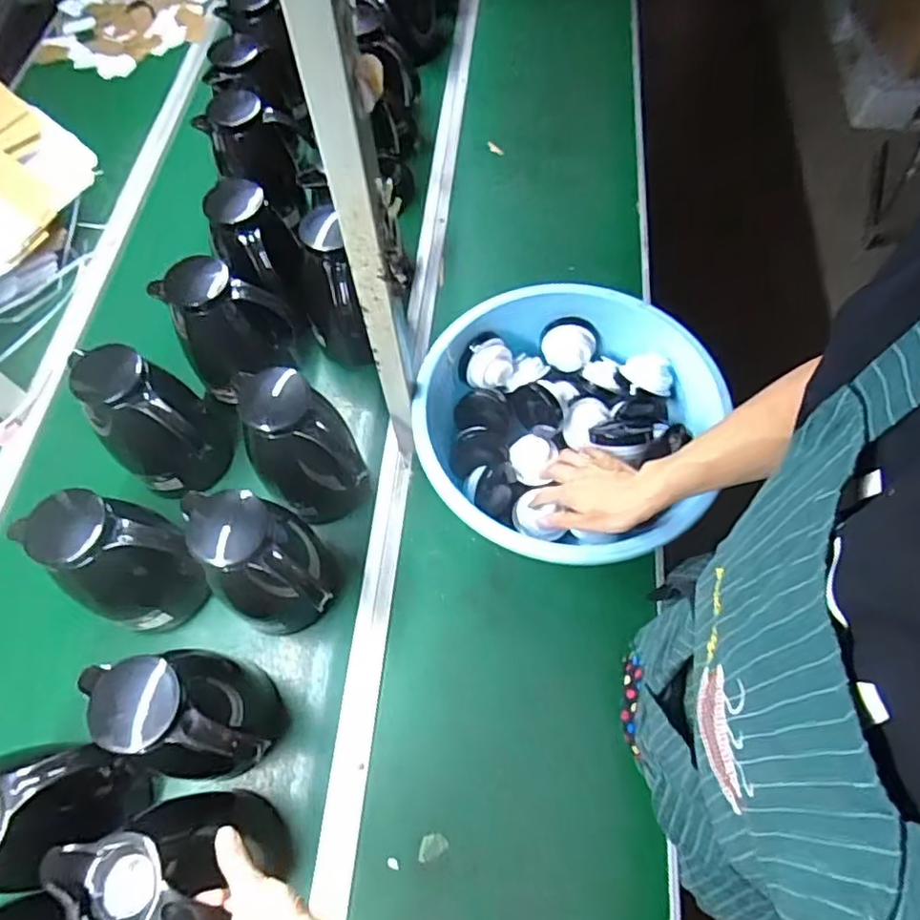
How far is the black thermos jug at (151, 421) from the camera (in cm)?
77.3
